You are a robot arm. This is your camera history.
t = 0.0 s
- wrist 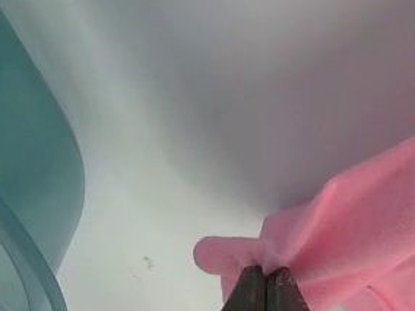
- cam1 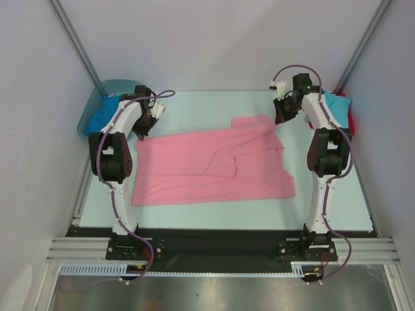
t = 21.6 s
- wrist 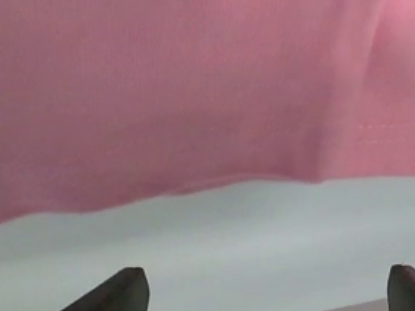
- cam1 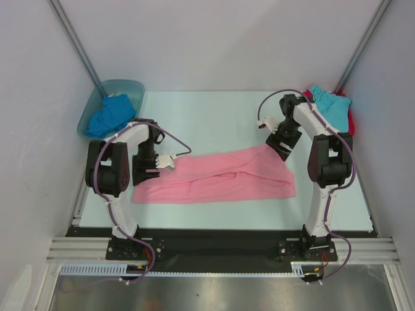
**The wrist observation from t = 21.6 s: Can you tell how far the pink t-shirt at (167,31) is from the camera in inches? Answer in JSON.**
{"value_in": 4.4}

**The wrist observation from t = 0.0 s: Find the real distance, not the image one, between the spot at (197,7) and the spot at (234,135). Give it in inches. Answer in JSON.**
{"value_in": 1.8}

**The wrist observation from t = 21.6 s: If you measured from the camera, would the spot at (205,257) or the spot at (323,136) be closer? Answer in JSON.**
{"value": "spot at (323,136)"}

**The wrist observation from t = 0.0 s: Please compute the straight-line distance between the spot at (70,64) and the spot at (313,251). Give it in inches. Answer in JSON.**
{"value_in": 4.1}

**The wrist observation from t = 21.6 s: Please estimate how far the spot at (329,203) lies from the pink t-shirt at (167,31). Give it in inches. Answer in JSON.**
{"value_in": 4.9}

